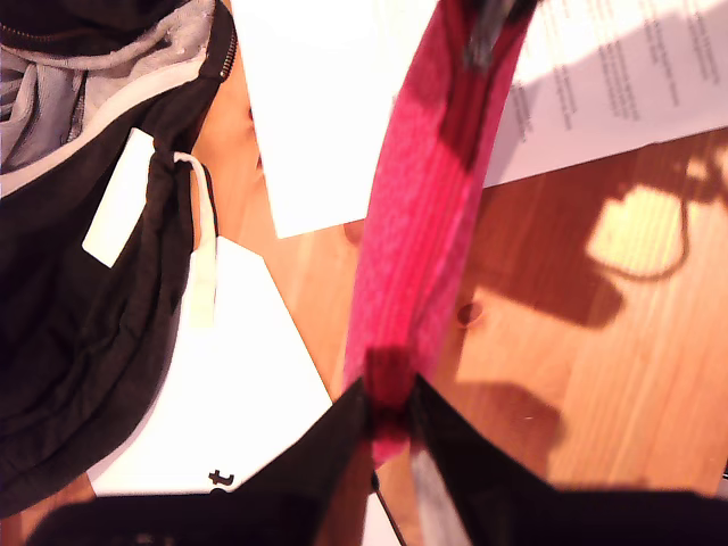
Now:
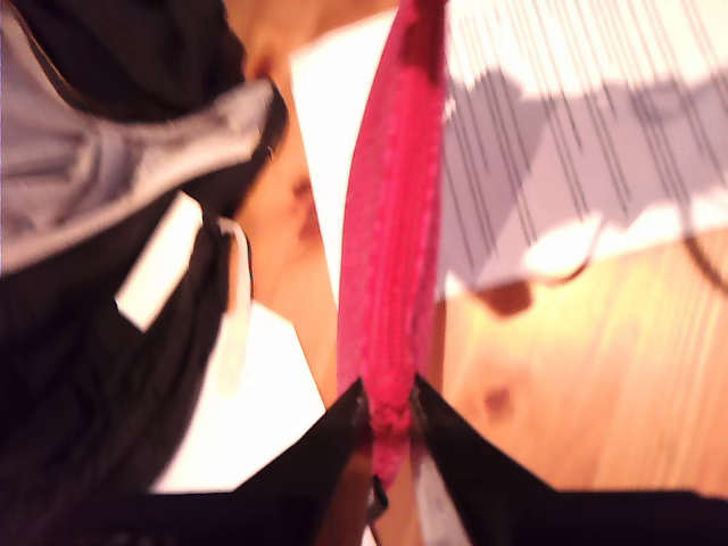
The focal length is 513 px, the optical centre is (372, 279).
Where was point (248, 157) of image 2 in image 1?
[197, 80]
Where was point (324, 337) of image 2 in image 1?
[293, 265]
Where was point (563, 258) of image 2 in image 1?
[534, 163]
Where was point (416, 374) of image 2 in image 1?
on the gripper
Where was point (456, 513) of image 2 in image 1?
on the gripper
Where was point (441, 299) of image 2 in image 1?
hidden
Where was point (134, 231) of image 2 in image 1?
[89, 171]
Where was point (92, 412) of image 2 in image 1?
[72, 355]
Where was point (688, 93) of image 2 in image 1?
out of view
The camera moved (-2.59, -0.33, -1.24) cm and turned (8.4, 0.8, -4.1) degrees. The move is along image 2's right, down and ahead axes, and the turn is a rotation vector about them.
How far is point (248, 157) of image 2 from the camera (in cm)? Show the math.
Match in image 1: (197, 80)
Lens distortion: small
Corrected for the turn = (197, 80) rotated by (-8.4, -0.8, 4.1) degrees = (209, 150)
Disparity in x = 209 - 248 = -39 px
Pixels from centre = 209 - 372 = -163 px
Depth = (focal length * move right - pixels from centre * move ahead) / disparity = (513 * (-2.59) - (-163) * (-1.24)) / (-39) = (-1328.67 - 202.12) / (-39) = -1530.79 / (-39) = 39.3 cm
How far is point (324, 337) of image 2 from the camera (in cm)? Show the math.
Match in image 1: (293, 265)
Lens distortion: small
Corrected for the turn = (293, 265) rotated by (-8.4, -0.8, 4.1) degrees = (284, 335)
Disparity in x = 284 - 324 = -40 px
Pixels from centre = 284 - 372 = -88 px
Depth = (focal length * move right - pixels from centre * move ahead) / disparity = (513 * (-2.59) - (-88) * (-1.24)) / (-40) = (-1328.67 - 109.12) / (-40) = -1437.79 / (-40) = 35.9 cm
